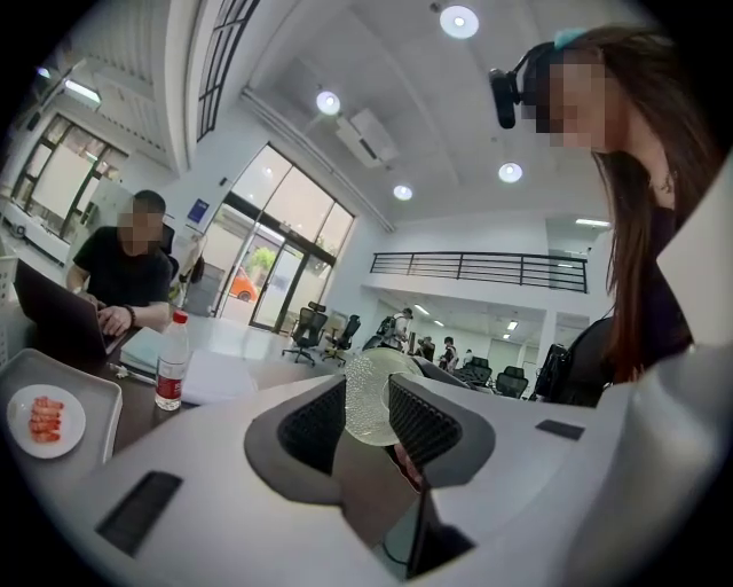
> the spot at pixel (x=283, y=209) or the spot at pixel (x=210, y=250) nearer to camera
the spot at pixel (x=210, y=250)
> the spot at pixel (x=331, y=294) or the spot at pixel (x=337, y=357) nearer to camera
the spot at pixel (x=337, y=357)
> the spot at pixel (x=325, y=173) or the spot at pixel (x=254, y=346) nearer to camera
the spot at pixel (x=254, y=346)
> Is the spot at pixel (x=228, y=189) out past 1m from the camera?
yep
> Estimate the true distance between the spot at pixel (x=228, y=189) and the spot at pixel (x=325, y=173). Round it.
roughly 2.5m
